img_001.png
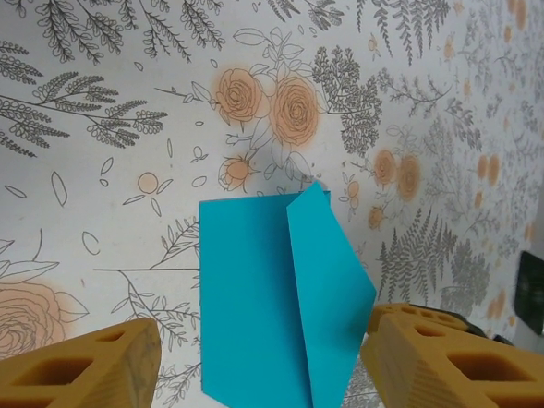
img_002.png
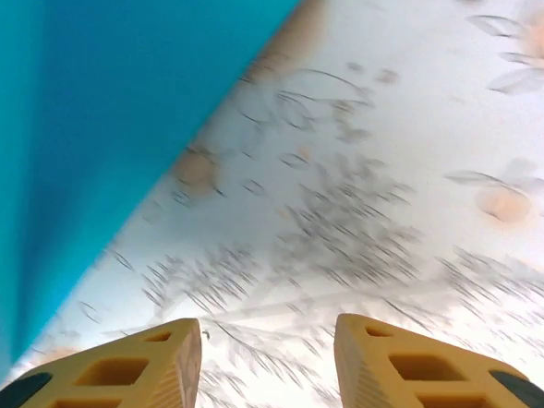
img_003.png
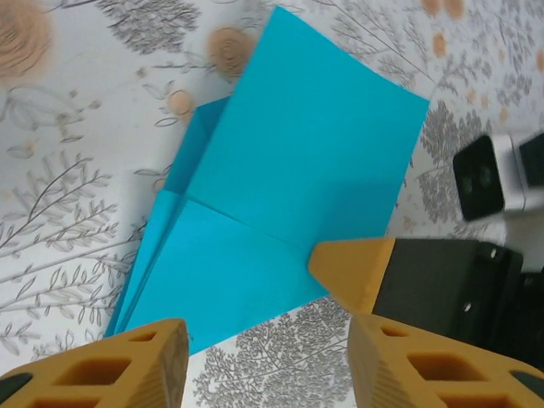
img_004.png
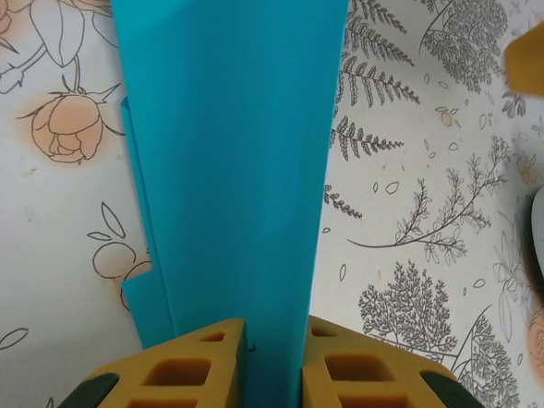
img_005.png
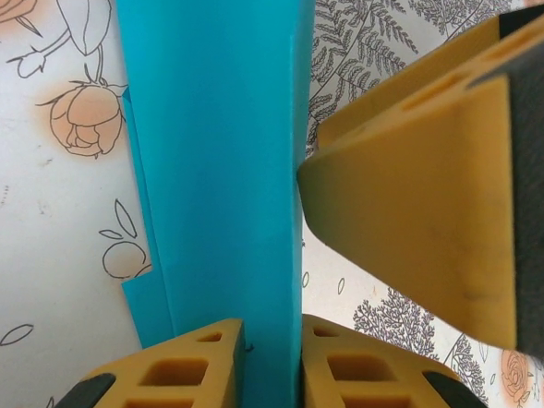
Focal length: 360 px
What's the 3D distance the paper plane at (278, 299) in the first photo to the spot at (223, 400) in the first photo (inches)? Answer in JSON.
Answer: {"value_in": 2.5}
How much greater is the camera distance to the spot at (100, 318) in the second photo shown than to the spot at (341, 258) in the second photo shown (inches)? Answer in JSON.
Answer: {"value_in": 1.3}
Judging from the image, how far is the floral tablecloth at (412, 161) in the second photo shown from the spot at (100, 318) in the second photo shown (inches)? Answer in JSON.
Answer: {"value_in": 5.2}
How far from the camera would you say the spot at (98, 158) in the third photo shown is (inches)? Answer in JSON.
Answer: {"value_in": 6.0}
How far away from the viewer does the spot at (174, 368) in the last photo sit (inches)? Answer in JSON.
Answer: {"value_in": 2.8}
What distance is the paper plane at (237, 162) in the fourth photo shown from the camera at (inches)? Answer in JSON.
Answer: {"value_in": 3.6}
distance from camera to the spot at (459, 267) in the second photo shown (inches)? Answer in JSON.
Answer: {"value_in": 4.1}
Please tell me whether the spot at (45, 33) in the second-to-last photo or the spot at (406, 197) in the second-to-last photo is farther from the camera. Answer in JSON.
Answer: {"value": "spot at (406, 197) in the second-to-last photo"}
